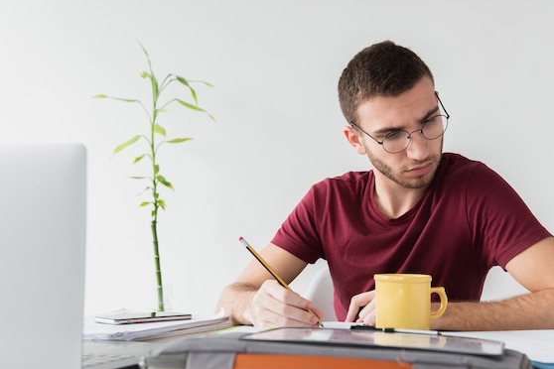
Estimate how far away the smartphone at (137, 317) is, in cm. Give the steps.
Edge pixels: (94, 317), (192, 317)
True size parallel to the image plane ≈ 20.5 cm
Size in pixels = 192 - 94 = 98 px
Focal length ≈ 680 px
Depth = focal length · true size / size in pixels = 680 · 20.5 / 98 = 142.2 cm
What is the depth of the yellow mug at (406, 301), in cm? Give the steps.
Edge pixels: (374, 300), (448, 300)
True size parallel to the image plane ≈ 12.4 cm
Size in pixels = 448 - 374 = 74 px
Depth = focal length · true size / size in pixels = 680 · 12.4 / 74 = 113.9 cm
